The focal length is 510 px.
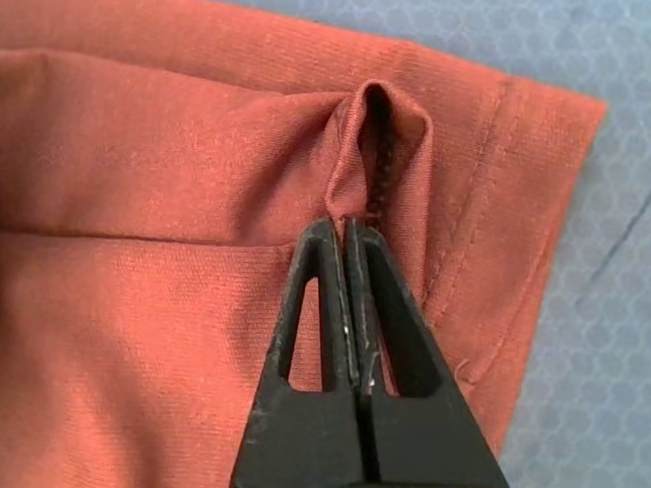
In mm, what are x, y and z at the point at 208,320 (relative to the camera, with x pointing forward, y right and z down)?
(137, -32, 21)

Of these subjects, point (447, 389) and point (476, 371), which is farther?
point (476, 371)

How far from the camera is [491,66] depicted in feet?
0.49

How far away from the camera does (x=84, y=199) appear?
5.56 inches

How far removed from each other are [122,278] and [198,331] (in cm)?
2.6

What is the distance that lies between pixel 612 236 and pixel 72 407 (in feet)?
0.51

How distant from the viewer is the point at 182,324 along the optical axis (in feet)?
0.45

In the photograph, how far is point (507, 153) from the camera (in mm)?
132

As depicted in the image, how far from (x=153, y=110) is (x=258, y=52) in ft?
0.11

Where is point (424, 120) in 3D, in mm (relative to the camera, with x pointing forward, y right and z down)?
(126, 24, -30)

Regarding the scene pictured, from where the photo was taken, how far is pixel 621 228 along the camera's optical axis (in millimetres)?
142

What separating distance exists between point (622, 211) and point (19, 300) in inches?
6.67

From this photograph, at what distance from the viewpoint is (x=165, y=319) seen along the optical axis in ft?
0.45

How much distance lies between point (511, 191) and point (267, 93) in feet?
0.23

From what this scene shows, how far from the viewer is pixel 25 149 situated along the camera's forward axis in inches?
5.50

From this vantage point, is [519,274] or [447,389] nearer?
[447,389]

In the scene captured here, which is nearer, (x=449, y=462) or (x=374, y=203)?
(x=449, y=462)

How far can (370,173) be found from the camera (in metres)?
0.14

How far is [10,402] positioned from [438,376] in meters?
0.12

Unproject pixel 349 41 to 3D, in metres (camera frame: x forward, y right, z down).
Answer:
(0.136, 0.006, -0.053)

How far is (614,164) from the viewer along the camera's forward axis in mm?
145
